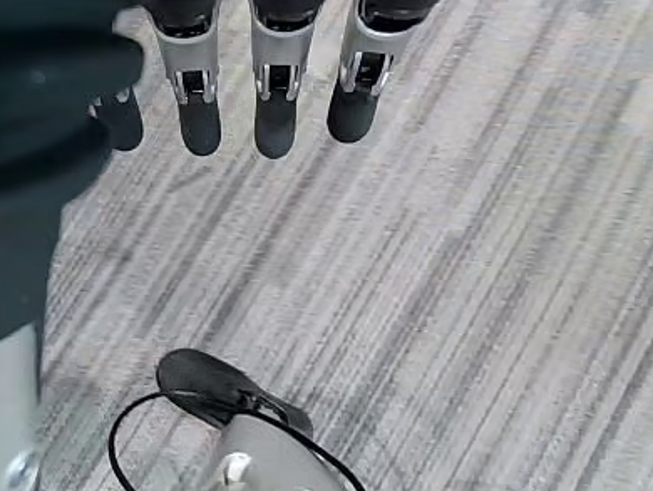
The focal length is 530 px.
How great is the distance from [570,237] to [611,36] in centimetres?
23.8

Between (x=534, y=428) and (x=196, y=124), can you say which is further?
(x=534, y=428)

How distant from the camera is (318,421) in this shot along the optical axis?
569 millimetres

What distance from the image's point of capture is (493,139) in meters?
0.648

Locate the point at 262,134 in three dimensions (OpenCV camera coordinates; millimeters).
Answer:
(-23, -39, 186)

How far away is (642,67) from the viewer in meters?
0.678

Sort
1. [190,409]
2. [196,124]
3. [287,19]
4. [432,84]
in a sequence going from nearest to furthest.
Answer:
1. [287,19]
2. [196,124]
3. [190,409]
4. [432,84]

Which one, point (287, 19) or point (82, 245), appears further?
point (82, 245)

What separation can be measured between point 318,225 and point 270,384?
18.6cm

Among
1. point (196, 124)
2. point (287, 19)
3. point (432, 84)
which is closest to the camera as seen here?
point (287, 19)

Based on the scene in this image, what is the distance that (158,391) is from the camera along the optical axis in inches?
21.35

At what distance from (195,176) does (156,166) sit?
4.6 cm

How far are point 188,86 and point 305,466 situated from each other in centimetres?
27.3

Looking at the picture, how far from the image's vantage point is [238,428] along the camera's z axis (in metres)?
0.396

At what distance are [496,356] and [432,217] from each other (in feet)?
0.548

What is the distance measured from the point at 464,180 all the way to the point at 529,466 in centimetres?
31.8

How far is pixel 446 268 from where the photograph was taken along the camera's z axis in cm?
61.7

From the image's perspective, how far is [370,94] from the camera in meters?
0.179

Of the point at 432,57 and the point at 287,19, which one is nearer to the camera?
the point at 287,19

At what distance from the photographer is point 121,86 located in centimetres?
6.2

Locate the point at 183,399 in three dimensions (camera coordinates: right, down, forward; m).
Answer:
(-0.151, 0.164, 0.534)

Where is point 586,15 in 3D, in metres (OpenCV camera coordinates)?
(0.291, -0.260, 0.682)

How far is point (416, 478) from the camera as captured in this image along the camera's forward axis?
22.58 inches
